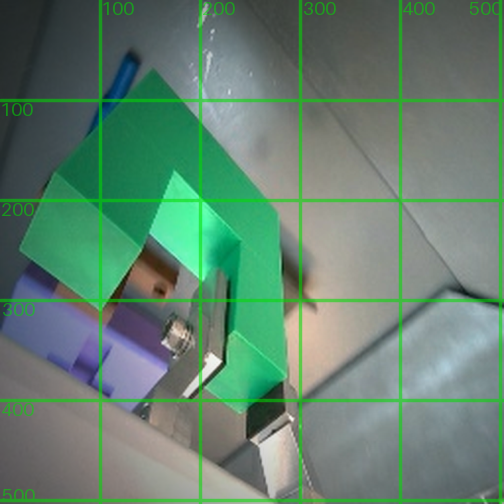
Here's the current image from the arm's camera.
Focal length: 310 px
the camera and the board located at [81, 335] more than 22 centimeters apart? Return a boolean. True
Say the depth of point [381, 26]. 23.6 centimeters
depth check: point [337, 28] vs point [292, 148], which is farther Point [292, 148]
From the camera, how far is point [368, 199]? 38.9 centimeters
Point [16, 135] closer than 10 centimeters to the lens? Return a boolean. False
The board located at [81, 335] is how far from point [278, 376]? 39.9 centimeters
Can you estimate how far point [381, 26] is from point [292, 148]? 14.0 centimeters
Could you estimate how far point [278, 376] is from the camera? 12.5 centimeters
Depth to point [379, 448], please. 51.1 centimeters
